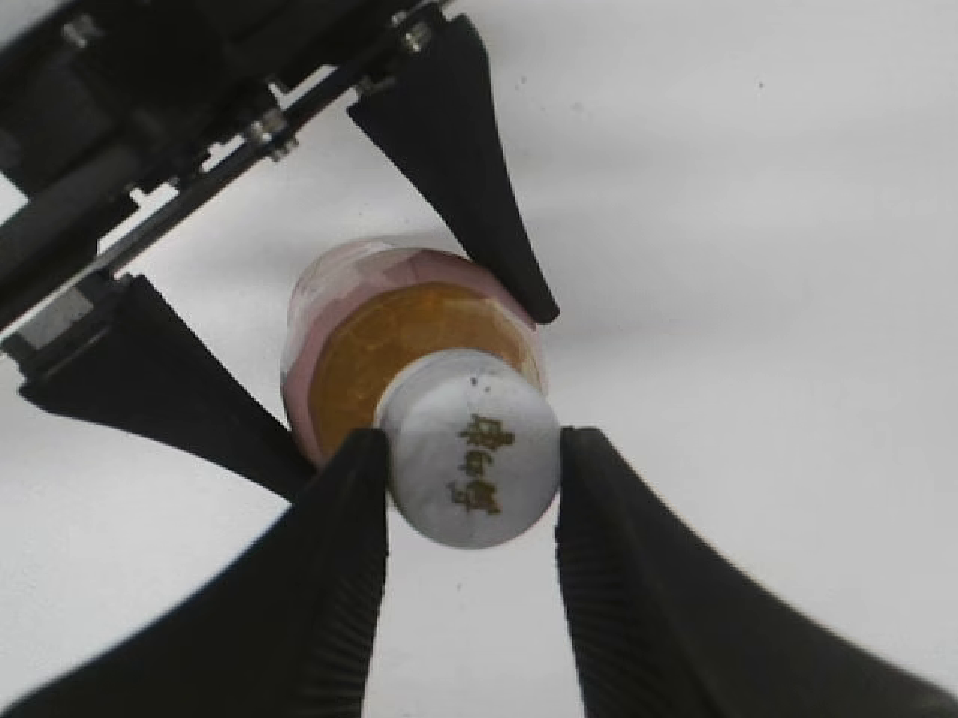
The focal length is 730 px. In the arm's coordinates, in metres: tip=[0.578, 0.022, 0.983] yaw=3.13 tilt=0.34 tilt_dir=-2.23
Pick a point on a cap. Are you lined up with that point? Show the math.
Cap: at (472, 468)
Going straight down, the gripper lands at: (476, 485)
Error right in the picture ~ -0.001 m
Error up in the picture ~ 0.005 m
Picture right, in the arm's axes = (cos(yaw), sin(yaw)) = (cos(3.13), sin(3.13)) = (-1.000, 0.012)
Picture up, in the arm's axes = (-sin(yaw), cos(yaw)) = (-0.012, -1.000)
Move = error right * picture right + error up * picture up = -0.001 * (-1.000, 0.012) + 0.005 * (-0.012, -1.000) = (0.001, -0.005) m
Target = tip + move = (0.578, 0.022) + (0.001, -0.005) = (0.579, 0.017) m
Distance to move = sqrt(0.001**2 + (-0.005)**2) = 0.005 m
Lined up (within 0.02 m)? 0.005 < 0.02, so yes
